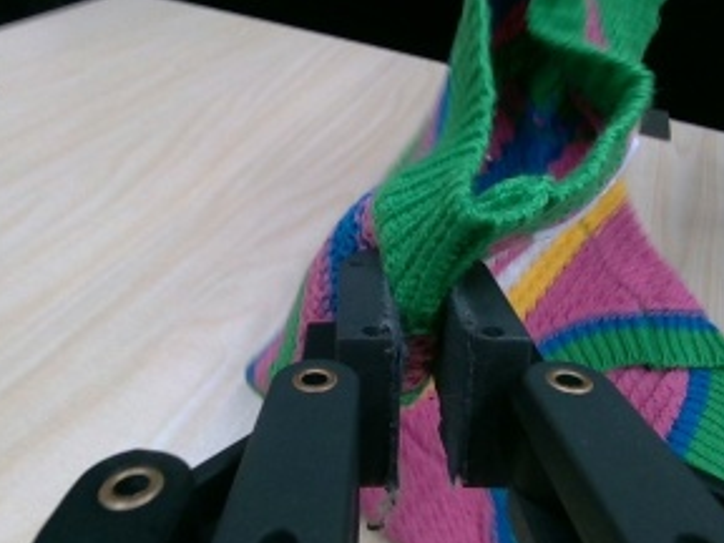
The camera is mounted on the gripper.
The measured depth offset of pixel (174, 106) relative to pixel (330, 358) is 11 inches.
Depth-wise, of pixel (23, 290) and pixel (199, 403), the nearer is pixel (199, 403).
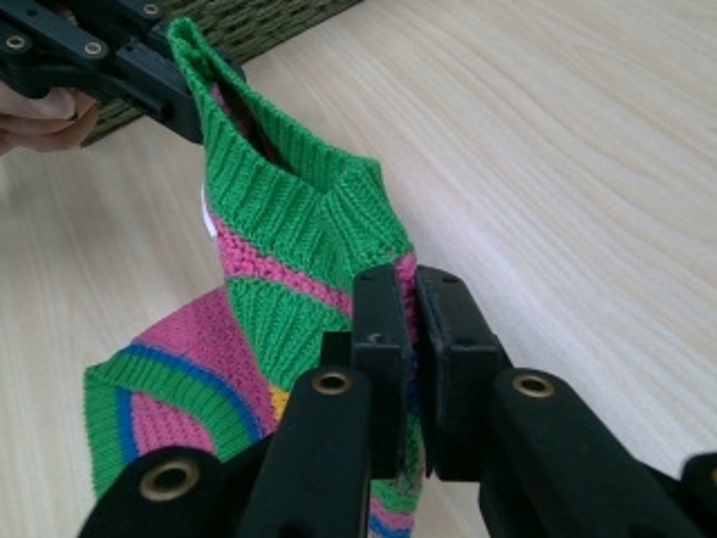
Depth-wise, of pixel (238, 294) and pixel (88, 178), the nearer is pixel (238, 294).
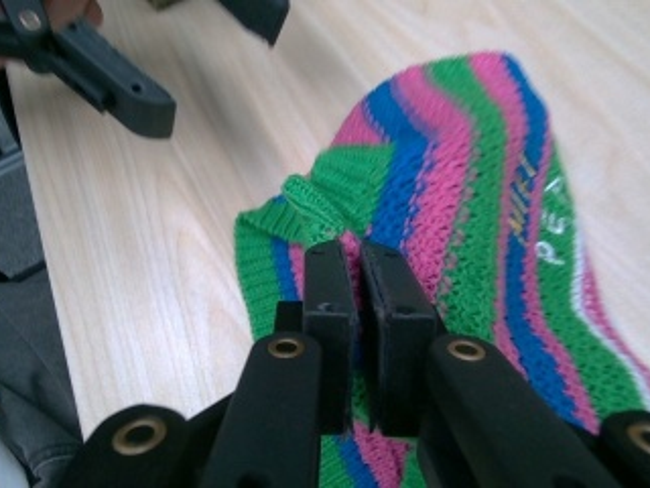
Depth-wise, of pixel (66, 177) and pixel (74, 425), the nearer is pixel (66, 177).
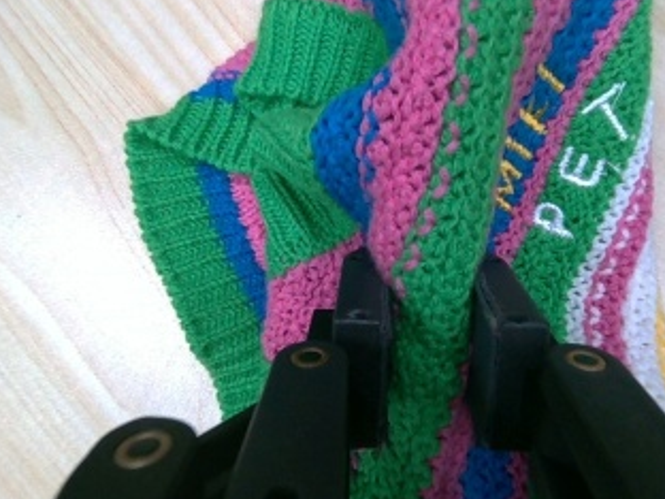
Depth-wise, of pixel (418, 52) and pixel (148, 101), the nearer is pixel (418, 52).
